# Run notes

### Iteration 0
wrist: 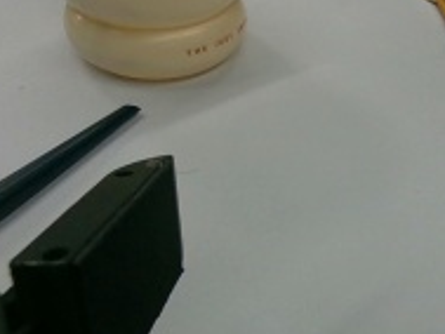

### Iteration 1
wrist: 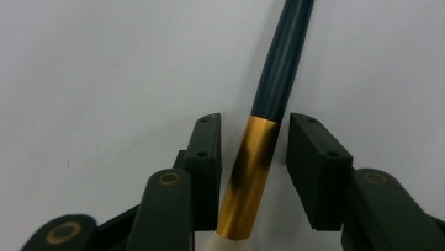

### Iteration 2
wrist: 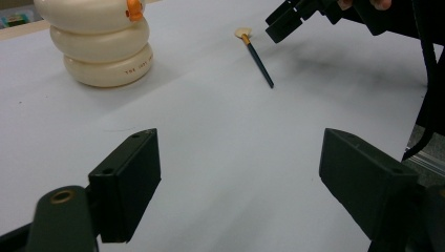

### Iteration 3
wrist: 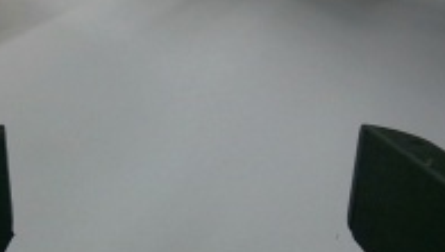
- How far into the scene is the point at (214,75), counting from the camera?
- ~27.8 cm.
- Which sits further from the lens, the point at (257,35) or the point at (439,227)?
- The point at (257,35).
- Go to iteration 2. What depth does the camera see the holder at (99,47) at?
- ~22.8 cm.
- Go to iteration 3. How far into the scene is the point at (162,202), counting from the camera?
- ~21.1 cm.
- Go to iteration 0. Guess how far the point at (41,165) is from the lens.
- ~24.3 cm.
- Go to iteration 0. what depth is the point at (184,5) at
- ~26.2 cm.
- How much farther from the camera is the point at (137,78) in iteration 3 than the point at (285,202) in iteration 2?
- 7.6 cm.
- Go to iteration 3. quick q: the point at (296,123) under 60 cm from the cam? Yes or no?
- Yes.
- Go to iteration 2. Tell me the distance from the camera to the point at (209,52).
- ~34.8 cm.
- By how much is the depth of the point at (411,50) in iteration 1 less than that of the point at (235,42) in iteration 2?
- 27.1 cm.
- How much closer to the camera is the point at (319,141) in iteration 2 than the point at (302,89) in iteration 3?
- 4.5 cm.
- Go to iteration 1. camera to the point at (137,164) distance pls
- ~11.2 cm.
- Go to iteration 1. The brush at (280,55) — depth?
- ~8.8 cm.
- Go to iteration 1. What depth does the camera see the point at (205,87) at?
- ~10.9 cm.
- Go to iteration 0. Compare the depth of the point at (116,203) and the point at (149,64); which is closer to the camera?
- The point at (116,203).
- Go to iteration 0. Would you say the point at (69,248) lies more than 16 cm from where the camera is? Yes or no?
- No.
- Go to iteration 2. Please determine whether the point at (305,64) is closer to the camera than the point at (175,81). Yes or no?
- No.
